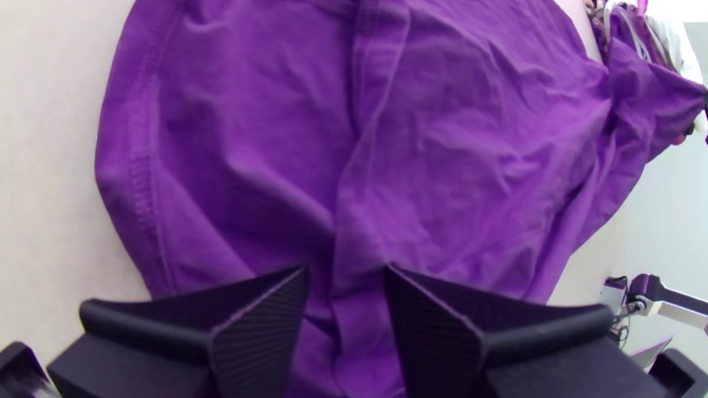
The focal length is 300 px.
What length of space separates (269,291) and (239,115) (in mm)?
59

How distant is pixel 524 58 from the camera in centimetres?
18.2

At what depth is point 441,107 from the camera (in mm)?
131

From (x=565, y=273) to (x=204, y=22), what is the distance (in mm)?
389

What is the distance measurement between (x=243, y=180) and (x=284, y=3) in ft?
0.236

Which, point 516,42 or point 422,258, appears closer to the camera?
point 422,258

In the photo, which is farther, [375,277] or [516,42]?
[516,42]

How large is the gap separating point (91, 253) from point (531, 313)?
0.126 meters

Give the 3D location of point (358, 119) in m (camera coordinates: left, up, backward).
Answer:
(-0.002, 0.030, -0.112)

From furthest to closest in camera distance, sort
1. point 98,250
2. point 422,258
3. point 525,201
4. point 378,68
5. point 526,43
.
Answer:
point 526,43
point 525,201
point 422,258
point 378,68
point 98,250

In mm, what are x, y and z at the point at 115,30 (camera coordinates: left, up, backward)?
(84, 60, -68)

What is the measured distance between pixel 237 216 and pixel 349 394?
0.088 metres

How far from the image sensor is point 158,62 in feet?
0.254

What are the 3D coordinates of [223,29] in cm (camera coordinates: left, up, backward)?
(4.5, 5.9, -8.5)

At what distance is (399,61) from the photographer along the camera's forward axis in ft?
0.364

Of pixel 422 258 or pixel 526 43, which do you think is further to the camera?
pixel 526 43

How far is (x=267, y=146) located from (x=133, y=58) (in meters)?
0.059

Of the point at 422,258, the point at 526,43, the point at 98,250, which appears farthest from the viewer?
the point at 526,43

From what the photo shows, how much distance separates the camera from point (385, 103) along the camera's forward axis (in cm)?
11.0

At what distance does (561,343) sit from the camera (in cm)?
4.0

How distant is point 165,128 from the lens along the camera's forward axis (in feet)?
0.270

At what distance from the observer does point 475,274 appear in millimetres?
142

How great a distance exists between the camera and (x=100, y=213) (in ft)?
0.242
